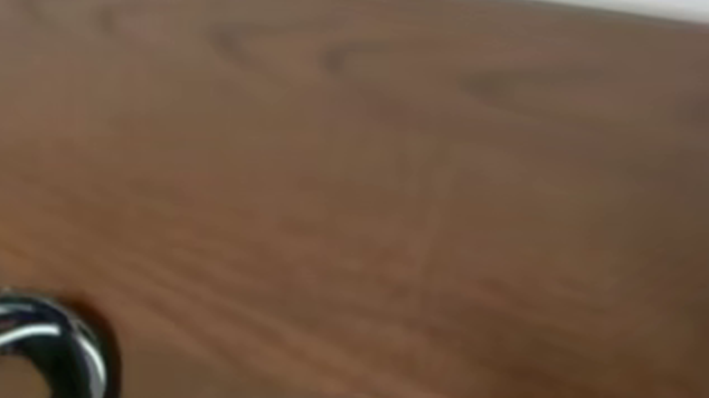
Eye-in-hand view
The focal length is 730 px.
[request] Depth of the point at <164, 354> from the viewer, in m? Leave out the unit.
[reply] 0.375
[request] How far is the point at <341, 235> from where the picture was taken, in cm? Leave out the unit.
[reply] 41.7
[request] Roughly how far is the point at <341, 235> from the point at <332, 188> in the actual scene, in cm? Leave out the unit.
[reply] 3.7
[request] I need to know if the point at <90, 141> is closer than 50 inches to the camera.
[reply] Yes
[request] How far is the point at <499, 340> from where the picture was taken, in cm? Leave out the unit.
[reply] 36.5
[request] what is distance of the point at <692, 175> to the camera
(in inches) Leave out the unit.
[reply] 16.7
